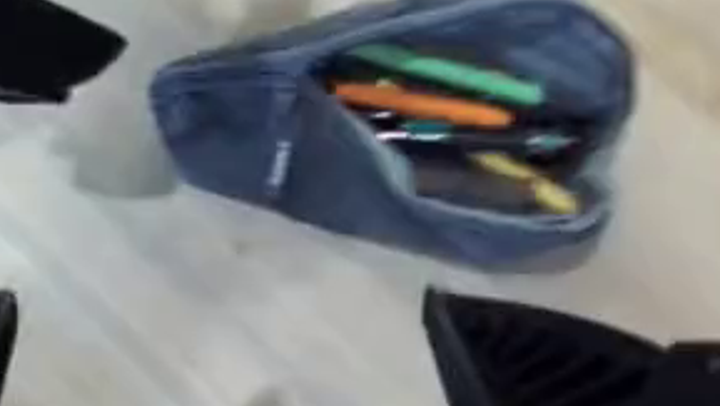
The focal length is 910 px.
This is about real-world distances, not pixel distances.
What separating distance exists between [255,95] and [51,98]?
0.103 metres

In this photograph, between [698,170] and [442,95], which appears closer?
[442,95]

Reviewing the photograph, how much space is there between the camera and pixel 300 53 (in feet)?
1.361

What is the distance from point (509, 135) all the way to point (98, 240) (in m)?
0.224

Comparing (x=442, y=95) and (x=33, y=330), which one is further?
(x=33, y=330)

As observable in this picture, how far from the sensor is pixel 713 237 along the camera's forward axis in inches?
19.17

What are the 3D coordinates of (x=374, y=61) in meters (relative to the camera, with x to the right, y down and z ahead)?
(0.006, -0.070, 0.460)

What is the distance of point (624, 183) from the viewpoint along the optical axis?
492 millimetres

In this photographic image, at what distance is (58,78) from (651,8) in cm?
31.5

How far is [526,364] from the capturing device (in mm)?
155

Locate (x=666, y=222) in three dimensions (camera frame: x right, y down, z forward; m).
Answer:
(0.150, 0.011, 0.489)

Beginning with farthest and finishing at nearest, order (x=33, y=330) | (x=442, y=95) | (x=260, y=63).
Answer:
1. (x=33, y=330)
2. (x=442, y=95)
3. (x=260, y=63)

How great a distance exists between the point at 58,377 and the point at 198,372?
0.078m

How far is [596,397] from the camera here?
0.146 m

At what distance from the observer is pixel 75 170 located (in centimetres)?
49.8

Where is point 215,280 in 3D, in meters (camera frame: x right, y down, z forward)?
(-0.078, 0.042, 0.486)

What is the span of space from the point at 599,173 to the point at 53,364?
298 mm

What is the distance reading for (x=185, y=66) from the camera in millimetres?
430

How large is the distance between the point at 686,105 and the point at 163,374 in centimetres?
30.4

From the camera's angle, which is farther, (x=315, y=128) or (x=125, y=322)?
(x=125, y=322)

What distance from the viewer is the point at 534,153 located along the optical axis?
45.0 cm

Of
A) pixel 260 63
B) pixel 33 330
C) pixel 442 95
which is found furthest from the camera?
pixel 33 330

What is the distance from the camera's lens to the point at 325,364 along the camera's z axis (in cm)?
47.7
